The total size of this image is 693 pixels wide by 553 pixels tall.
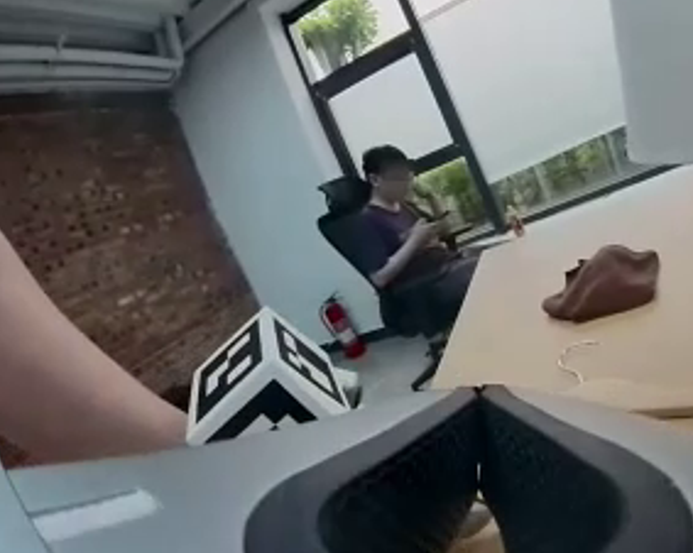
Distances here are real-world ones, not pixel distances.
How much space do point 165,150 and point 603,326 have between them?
129.00 inches

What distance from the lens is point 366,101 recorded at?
2.539 m

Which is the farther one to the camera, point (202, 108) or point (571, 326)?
point (202, 108)

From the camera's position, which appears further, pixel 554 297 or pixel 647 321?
pixel 554 297

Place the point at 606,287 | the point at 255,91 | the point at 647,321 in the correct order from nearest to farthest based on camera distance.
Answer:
the point at 647,321
the point at 606,287
the point at 255,91

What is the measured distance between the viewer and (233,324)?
3081 mm

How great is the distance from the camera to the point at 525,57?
6.307 ft

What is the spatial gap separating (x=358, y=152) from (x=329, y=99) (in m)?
0.471

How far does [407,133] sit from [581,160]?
1.256 meters

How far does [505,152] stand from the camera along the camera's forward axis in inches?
87.69

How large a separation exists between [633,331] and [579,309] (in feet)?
0.256

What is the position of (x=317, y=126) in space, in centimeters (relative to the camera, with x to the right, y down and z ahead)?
(-25.9, -109.1, 267.1)

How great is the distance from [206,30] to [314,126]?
114.8cm

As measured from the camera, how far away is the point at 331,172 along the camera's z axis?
2696 millimetres

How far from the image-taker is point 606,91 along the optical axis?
1762mm

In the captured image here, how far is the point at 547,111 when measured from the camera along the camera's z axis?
1995 mm

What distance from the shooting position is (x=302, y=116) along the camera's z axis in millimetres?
2550

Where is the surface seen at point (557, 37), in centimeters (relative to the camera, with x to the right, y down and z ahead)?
(126.6, -153.6, 177.5)

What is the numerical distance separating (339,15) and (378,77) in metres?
0.580

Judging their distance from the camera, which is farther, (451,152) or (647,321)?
(451,152)

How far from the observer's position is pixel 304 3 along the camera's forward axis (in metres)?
2.449

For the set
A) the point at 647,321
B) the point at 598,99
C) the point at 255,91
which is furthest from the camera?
the point at 255,91

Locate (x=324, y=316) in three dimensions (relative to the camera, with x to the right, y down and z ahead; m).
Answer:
(-0.162, 0.293, 2.818)
